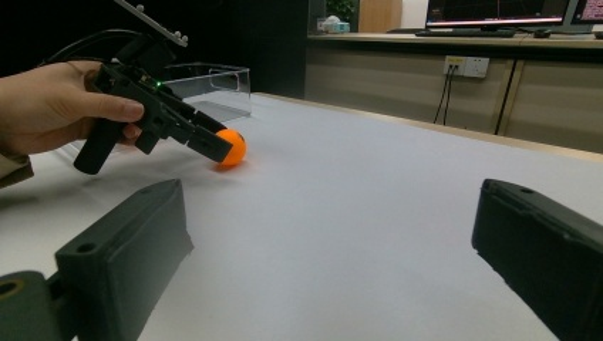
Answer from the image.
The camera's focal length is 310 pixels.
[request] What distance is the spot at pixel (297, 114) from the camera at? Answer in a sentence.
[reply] The spot at pixel (297, 114) sits about 0.529 meters away.
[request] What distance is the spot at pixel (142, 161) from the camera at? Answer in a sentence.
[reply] The spot at pixel (142, 161) sits about 0.364 meters away.
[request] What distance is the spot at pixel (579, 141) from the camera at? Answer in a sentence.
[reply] The spot at pixel (579, 141) sits about 1.206 meters away.
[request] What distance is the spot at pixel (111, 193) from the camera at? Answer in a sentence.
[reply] The spot at pixel (111, 193) sits about 0.295 meters away.
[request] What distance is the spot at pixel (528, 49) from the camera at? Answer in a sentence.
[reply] The spot at pixel (528, 49) sits about 1.200 meters away.
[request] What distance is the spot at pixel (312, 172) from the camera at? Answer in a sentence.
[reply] The spot at pixel (312, 172) sits about 0.329 meters away.
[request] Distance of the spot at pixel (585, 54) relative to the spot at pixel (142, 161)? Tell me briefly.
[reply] Approximately 1.486 meters.
